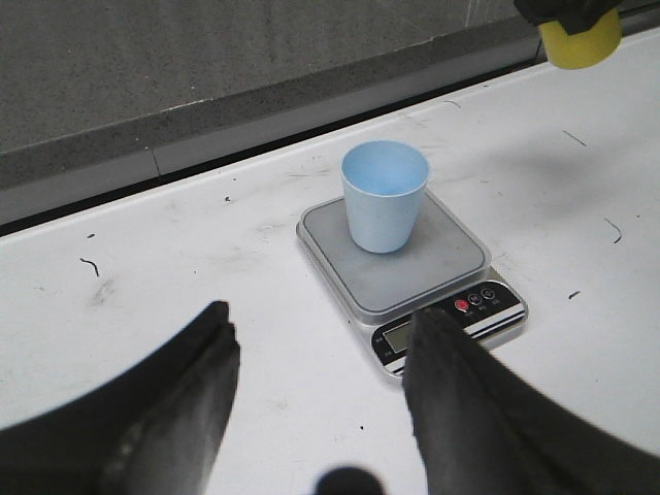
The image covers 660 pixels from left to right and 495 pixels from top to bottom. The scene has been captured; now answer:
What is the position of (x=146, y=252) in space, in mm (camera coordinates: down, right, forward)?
(28, -188, 519)

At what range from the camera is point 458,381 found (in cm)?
9.2

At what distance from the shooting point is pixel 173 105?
540mm

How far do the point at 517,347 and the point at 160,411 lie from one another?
414 millimetres

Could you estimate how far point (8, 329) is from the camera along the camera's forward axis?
0.456m

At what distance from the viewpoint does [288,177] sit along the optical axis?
1.974 feet

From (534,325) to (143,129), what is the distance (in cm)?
43.1

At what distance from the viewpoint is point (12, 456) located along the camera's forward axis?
6.1cm

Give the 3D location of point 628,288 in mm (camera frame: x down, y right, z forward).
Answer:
(60, 280, 481)

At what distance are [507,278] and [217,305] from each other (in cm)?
42.5

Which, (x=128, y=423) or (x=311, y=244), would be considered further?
(x=311, y=244)

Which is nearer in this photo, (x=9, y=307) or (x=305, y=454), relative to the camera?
(x=305, y=454)

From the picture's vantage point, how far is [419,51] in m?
0.644

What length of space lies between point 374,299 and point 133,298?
0.749 ft

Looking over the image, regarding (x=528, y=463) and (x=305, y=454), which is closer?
(x=528, y=463)

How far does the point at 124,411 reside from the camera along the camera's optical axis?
0.072 meters

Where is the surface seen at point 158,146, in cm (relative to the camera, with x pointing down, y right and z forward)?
(-8.6, -19.0, 56.0)

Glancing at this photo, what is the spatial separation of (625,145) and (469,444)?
66.3 cm

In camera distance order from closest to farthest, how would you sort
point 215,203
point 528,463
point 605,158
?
point 528,463 → point 215,203 → point 605,158

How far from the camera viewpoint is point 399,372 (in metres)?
0.395

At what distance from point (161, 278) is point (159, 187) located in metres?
0.140

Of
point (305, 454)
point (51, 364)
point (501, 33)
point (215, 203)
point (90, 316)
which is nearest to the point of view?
point (305, 454)

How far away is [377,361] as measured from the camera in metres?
0.403
